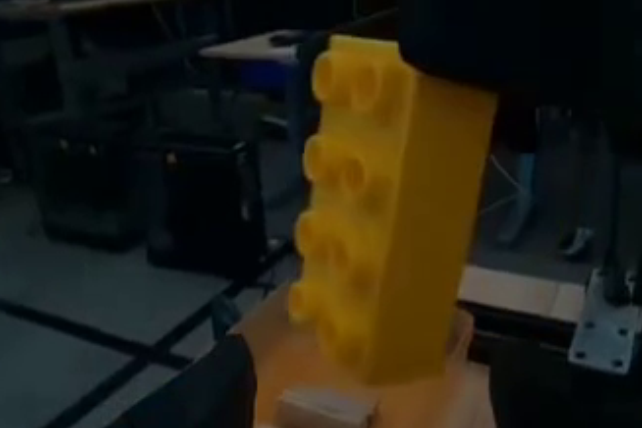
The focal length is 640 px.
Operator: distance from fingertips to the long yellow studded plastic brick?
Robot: 30 millimetres
